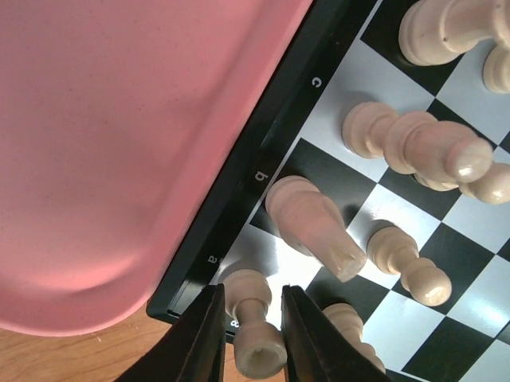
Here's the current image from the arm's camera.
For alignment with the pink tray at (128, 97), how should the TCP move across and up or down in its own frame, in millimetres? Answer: The alignment correction needed for the pink tray at (128, 97) in the end effector's frame is 38 millimetres left and 58 millimetres up.
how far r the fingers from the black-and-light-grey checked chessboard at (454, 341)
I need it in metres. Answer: Around 0.099 metres to the black-and-light-grey checked chessboard at (454, 341).
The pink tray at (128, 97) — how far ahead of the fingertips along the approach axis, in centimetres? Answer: The pink tray at (128, 97) is 2.5 centimetres ahead.
